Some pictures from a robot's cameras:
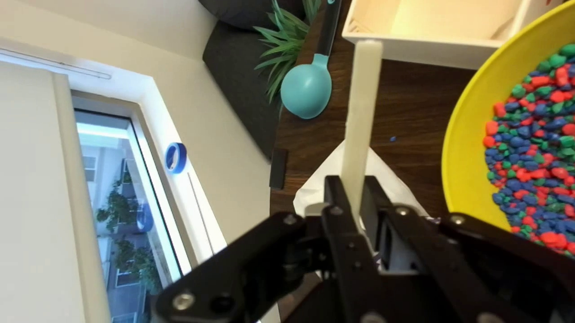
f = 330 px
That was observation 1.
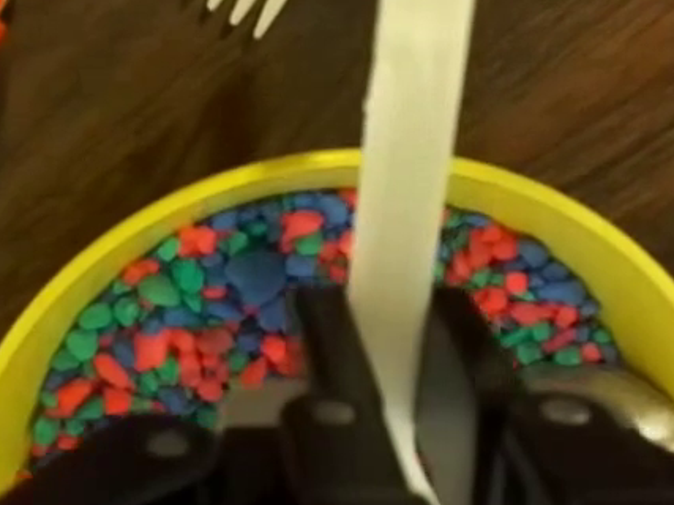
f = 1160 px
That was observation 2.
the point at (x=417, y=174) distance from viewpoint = 154mm
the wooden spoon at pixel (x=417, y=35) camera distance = 145mm
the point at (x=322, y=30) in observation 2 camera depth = 287mm
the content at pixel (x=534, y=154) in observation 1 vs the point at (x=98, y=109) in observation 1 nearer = the content at pixel (x=534, y=154) in observation 1
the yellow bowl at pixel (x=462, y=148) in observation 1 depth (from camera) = 212mm
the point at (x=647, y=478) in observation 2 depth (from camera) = 119mm
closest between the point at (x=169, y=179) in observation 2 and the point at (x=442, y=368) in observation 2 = the point at (x=442, y=368) in observation 2
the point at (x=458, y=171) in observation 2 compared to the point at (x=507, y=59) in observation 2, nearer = the point at (x=458, y=171) in observation 2
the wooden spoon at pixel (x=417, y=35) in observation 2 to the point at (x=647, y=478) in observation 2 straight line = 59mm
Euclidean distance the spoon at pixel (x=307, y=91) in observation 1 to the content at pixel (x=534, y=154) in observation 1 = 214mm
